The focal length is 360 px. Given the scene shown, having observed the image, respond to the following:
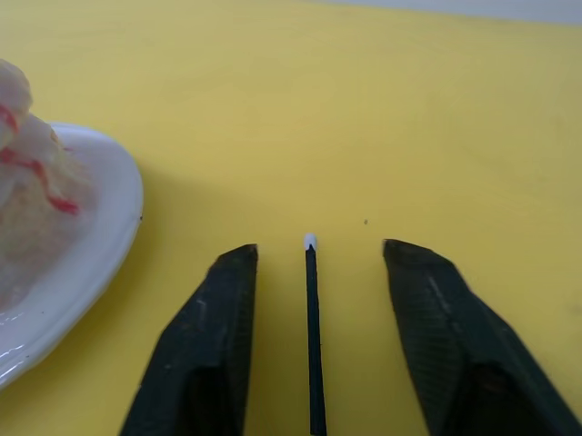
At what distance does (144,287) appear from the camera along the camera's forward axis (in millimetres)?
105

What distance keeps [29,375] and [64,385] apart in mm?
10

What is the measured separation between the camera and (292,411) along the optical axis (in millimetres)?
78

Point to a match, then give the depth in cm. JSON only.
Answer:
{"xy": [311, 337], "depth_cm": 8.9}

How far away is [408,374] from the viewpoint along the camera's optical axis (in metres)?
0.082

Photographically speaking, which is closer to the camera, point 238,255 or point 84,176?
point 238,255

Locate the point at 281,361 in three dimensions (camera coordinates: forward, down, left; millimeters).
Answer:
(86, 35, 2)

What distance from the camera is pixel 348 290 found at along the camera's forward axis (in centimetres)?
9.9

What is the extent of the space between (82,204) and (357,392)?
0.092 metres

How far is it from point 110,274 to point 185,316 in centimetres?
4.3

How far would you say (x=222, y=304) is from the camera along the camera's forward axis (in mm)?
68

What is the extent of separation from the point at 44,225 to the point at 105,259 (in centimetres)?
1.7

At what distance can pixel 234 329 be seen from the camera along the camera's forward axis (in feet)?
0.210

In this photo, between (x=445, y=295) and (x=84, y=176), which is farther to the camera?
(x=84, y=176)

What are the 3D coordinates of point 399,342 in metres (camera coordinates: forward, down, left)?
(0.087, 0.031, -0.027)

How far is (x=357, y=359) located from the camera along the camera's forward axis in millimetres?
85

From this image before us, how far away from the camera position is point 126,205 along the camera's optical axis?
109 millimetres
